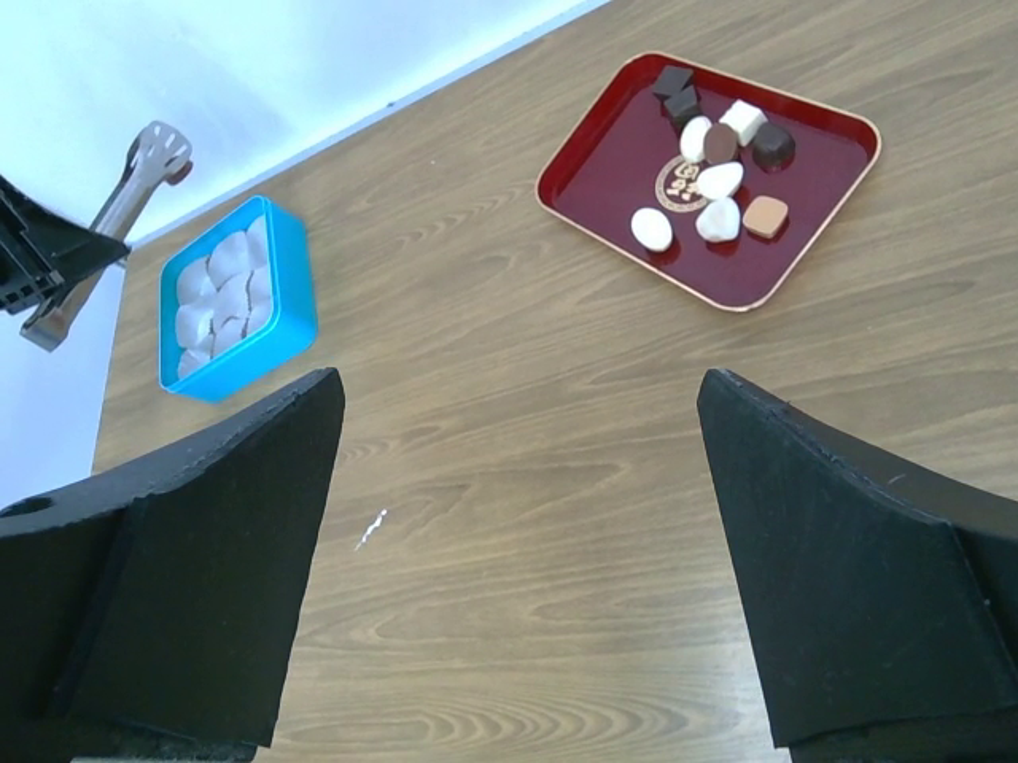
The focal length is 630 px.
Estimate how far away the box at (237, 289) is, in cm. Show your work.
Actual size ≈ 18.9 cm
Edges: (237, 209), (237, 391)
Size in the image = 391 - 209 = 182 px
Distance from the camera = focal length × actual size / size in the image = 630 × 18.9 / 182 = 65.4 cm
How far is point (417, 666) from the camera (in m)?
0.449
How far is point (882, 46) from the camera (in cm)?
43.0
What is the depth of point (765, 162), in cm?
44.1
